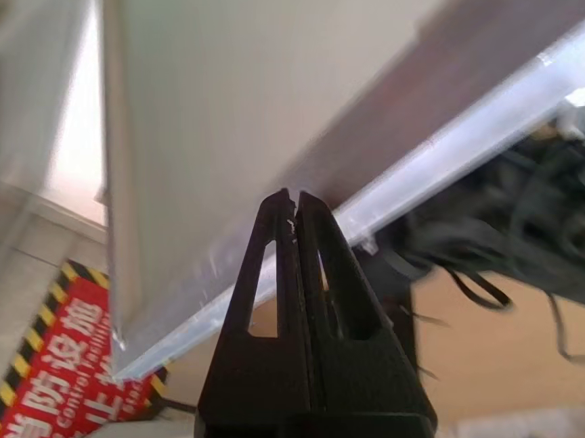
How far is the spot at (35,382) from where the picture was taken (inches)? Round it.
The z-distance from the camera to the spot at (35,382) is 46 in.
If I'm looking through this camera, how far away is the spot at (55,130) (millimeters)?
Relative to the camera, the spot at (55,130) sits at a depth of 963 mm.
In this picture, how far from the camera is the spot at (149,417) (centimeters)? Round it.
The camera sees the spot at (149,417) at a depth of 110 cm.
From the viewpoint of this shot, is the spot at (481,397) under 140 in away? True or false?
True.
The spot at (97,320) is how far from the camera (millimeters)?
Along the camera's viewing axis, the spot at (97,320) is 1352 mm out.
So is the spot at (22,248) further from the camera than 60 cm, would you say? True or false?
True.
